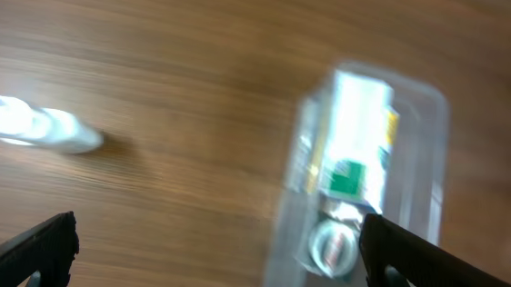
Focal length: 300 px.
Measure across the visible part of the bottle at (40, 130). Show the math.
Actual span ~ 3.1 cm
Edges: (37, 145), (47, 108)
Span in pixels = sqrt((47 - 37)**2 + (145 - 108)**2) = 38 px
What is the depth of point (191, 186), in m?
0.351
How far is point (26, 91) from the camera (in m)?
0.340
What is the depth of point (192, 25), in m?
0.385
